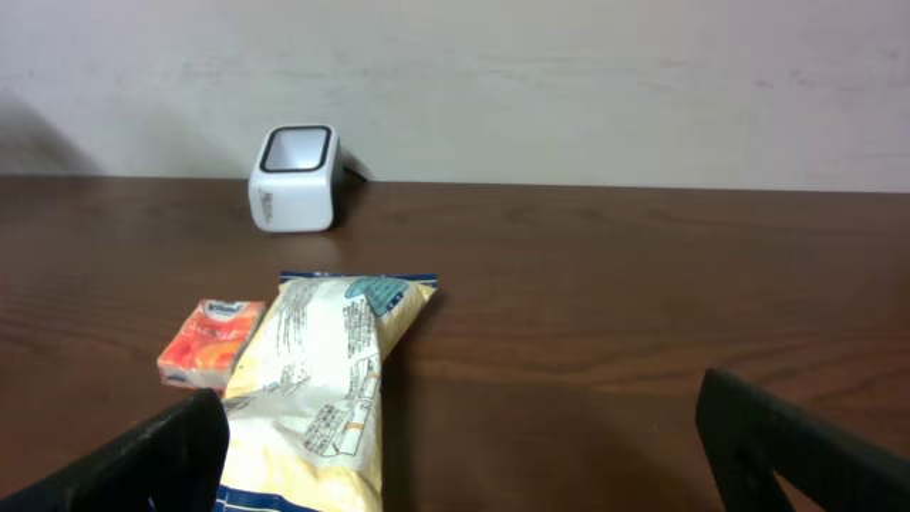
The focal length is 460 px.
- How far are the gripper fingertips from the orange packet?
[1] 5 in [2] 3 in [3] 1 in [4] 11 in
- [4] 11 in
